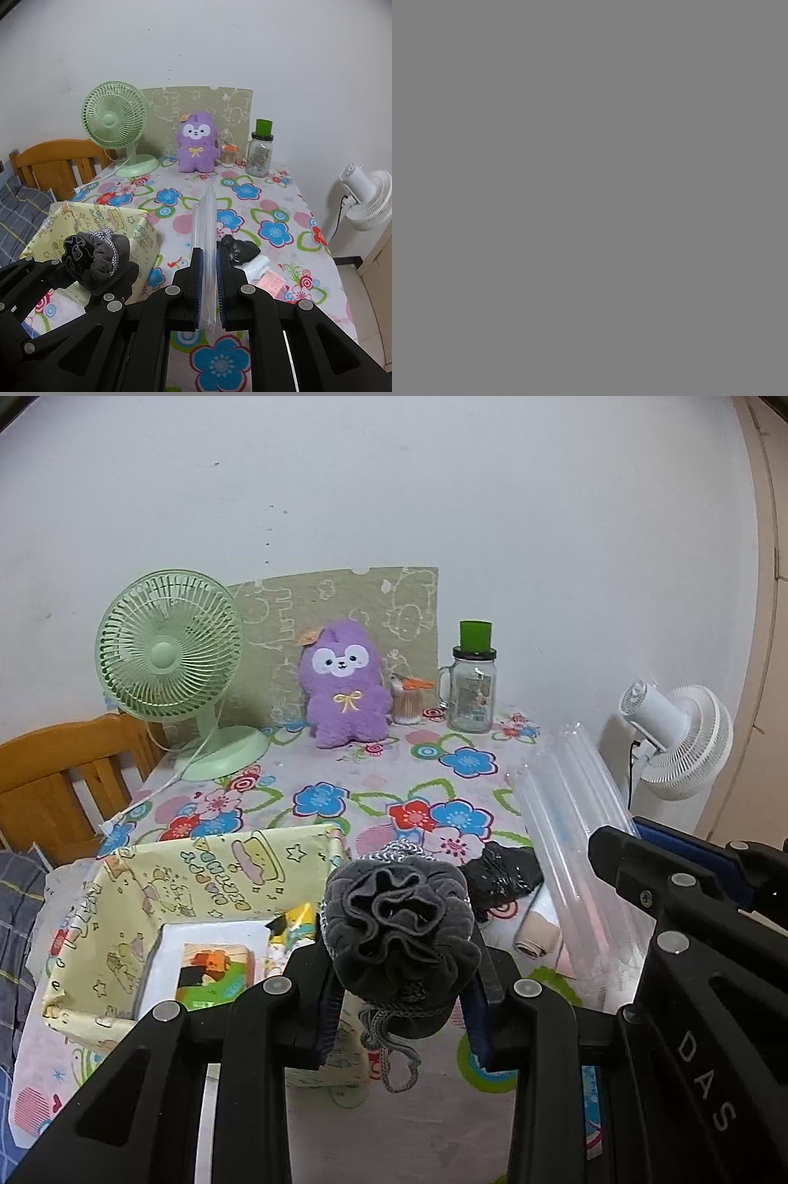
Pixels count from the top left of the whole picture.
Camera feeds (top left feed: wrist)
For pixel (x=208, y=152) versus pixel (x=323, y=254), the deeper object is pixel (x=208, y=152).
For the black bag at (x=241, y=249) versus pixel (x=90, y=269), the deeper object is the black bag at (x=241, y=249).
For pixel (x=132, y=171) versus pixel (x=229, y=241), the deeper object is pixel (x=132, y=171).
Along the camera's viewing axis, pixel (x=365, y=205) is 50 centimeters out.
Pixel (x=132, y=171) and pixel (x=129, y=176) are 2 centimeters apart.
